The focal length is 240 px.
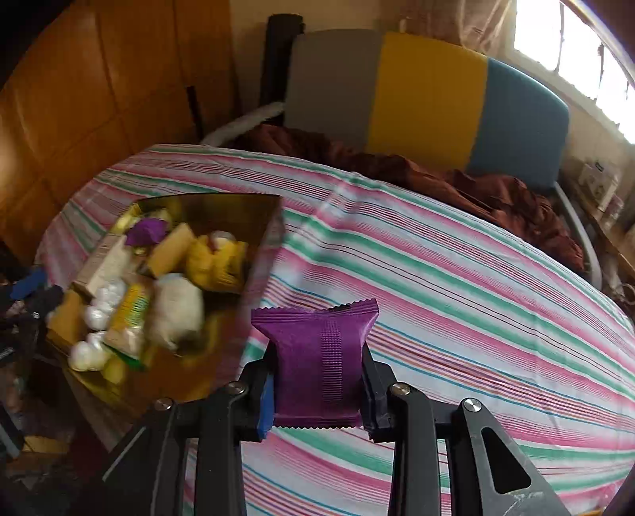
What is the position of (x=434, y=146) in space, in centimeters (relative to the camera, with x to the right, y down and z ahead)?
(41.0, -45.4, 68.2)

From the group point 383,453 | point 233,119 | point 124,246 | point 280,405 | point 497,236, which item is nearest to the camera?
point 280,405

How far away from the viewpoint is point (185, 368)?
0.665 ft

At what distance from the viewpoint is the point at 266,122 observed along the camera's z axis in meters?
0.79

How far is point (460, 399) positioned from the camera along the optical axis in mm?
183

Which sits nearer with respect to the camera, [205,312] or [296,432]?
[296,432]

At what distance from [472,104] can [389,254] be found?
2.372 feet

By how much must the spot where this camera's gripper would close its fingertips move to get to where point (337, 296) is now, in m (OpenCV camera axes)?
(0.021, -0.017, 0.120)

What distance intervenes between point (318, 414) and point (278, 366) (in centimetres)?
2.6

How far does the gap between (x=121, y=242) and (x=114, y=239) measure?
0.01 m

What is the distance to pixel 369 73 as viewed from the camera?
60.6 cm

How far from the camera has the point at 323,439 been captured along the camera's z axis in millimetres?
167

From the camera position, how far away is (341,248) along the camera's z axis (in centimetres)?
29.2

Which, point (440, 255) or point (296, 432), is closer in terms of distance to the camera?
point (296, 432)

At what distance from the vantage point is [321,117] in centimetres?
79.5

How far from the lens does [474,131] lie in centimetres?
57.4

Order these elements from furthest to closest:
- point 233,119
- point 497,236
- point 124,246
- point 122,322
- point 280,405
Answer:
1. point 233,119
2. point 497,236
3. point 124,246
4. point 122,322
5. point 280,405

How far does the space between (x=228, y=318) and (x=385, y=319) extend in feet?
0.52

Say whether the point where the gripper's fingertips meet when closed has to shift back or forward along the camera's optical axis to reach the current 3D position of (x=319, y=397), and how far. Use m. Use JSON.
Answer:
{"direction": "back", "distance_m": 0.039}

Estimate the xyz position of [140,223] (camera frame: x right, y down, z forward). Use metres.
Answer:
(-0.242, -0.075, 0.268)

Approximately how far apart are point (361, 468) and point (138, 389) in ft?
0.74

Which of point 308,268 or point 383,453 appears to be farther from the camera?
point 308,268

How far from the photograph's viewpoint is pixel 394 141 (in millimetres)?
741

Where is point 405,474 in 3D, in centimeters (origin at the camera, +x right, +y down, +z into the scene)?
(2.2, 4.8, 4.2)

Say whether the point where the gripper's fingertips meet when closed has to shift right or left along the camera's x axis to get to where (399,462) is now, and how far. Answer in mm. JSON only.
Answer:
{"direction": "right", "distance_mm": 21}

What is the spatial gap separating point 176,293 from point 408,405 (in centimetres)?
21.2

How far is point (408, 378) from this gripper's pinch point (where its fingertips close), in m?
0.12
